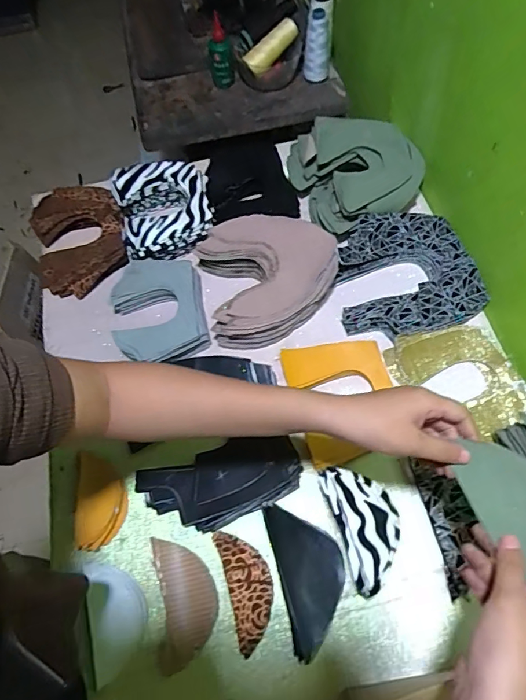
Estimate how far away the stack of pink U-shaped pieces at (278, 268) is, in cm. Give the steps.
Edge pixels: (193, 254), (338, 254)
Physical size ≈ 20.0 cm
Apparent size = 338 - 193 = 145 px
Focal length ≈ 460 px
Depth = focal length * physical size / apparent size = 460 * 20.0 / 145 = 63.4 cm
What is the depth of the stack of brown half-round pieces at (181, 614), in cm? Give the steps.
Edge pixels: (161, 539), (170, 675)
Physical size ≈ 14.8 cm
Apparent size = sqrt((170 - 161)^2 + (675 - 539)^2) = 136 px
Depth = focal length * physical size / apparent size = 460 * 14.8 / 136 = 50.1 cm
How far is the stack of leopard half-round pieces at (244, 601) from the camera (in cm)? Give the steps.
Edge pixels: (219, 531), (249, 657)
Physical size ≈ 14.1 cm
Apparent size = sqrt((249 - 219)^2 + (657 - 531)^2) = 130 px
Depth = focal length * physical size / apparent size = 460 * 14.1 / 130 = 49.9 cm
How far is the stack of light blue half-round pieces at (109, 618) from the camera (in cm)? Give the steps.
Edge pixels: (93, 561), (109, 683)
Physical size ≈ 13.1 cm
Apparent size = sqrt((109 - 93)^2 + (683 - 561)^2) = 123 px
Depth = focal length * physical size / apparent size = 460 * 13.1 / 123 = 49.0 cm
